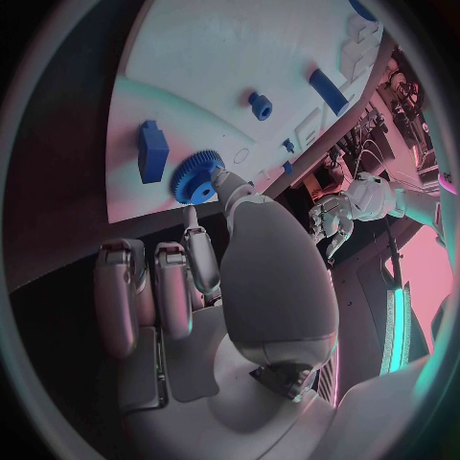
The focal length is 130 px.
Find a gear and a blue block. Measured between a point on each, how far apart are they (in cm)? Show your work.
Gear: at (196, 178), depth ≈ 11.8 cm
Blue block: at (152, 150), depth ≈ 5.4 cm
Gap in the image plane ≈ 1.1 cm
Depth gap = 11.8 - 5.4 = 6.4 cm
Straight-line distance = √(gap in the image plane² + depth gap²) = √(1.1² + 6.4²) = 6.5 cm
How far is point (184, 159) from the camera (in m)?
0.108
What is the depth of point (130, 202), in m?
0.105
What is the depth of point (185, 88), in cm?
4.9
